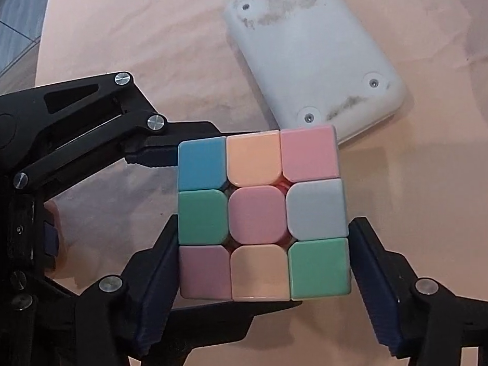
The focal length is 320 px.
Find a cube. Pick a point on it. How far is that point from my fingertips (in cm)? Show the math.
Where the fingertips would meet: at (268, 226), depth ≈ 12.9 cm
Cube: at (264, 214), depth ≈ 10.4 cm
Ahead = object depth − fingertip depth = 10.4 − 12.9 = -2.5 cm
Right of the fingertips ≈ -0.1 cm
Down from the fingertips ≈ -1.1 cm
Distance = √(ahead² + right² + down²) = √((-2.5)² + (-0.1)² + (-1.1)²) = 2.7 cm
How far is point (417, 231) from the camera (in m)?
0.136
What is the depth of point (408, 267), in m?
0.084
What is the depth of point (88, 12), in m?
0.251
